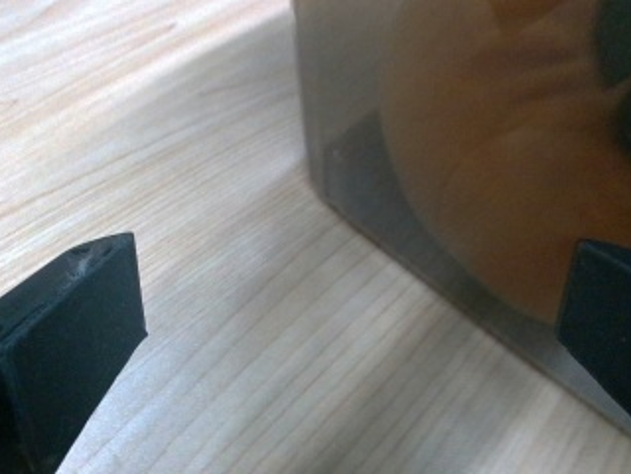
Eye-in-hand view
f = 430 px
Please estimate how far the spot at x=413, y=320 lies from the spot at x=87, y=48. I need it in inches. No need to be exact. 9 inches
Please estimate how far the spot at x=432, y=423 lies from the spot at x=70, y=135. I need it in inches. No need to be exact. 8 inches
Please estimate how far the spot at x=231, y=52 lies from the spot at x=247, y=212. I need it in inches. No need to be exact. 4 inches
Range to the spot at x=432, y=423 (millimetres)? 137 millimetres
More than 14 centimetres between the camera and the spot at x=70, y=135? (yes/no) Yes
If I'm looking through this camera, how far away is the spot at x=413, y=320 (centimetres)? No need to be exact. 15 centimetres
